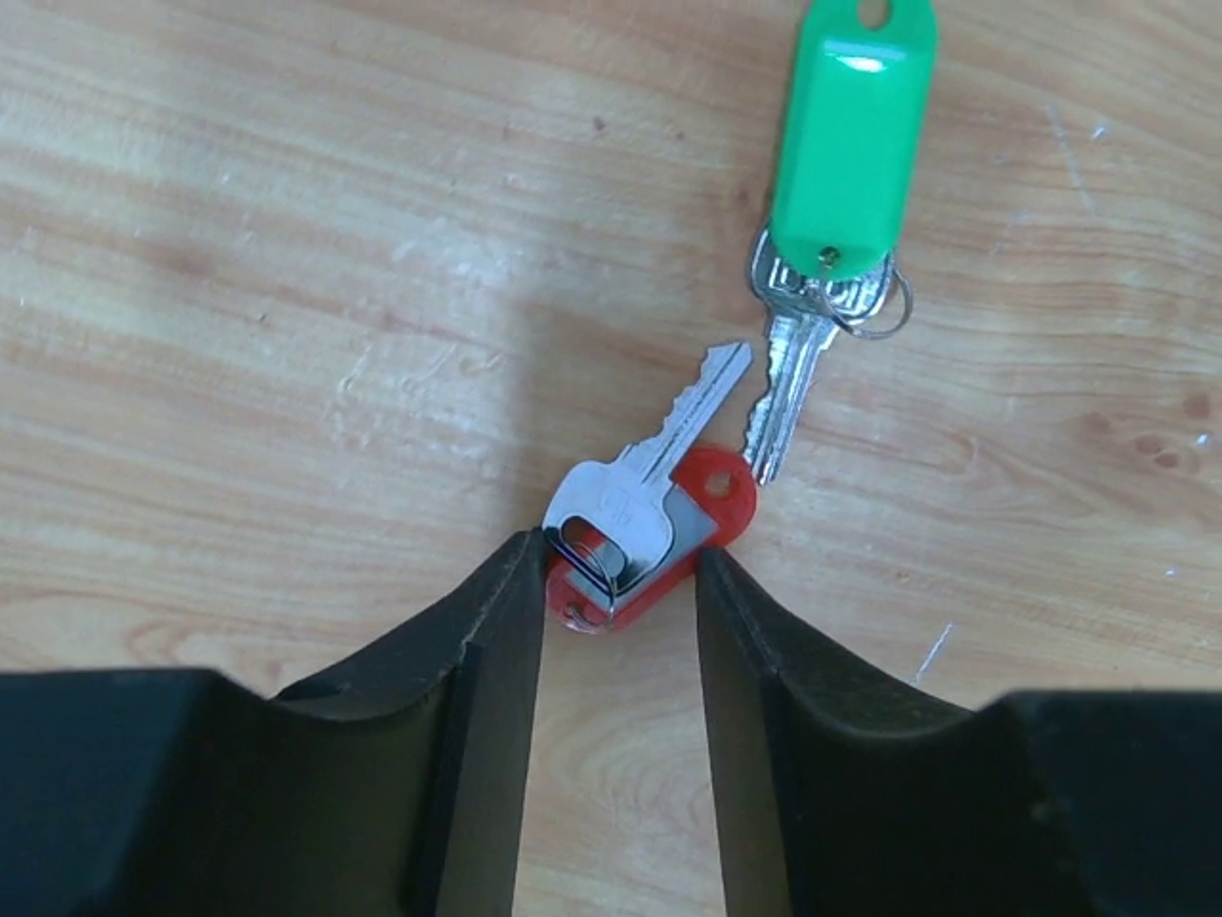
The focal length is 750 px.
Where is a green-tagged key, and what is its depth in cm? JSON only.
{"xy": [863, 77], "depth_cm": 11.9}
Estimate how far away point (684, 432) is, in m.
0.141
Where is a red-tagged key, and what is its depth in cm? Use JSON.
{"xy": [711, 505], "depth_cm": 14.4}
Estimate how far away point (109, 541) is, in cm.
15.1
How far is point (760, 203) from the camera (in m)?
0.131
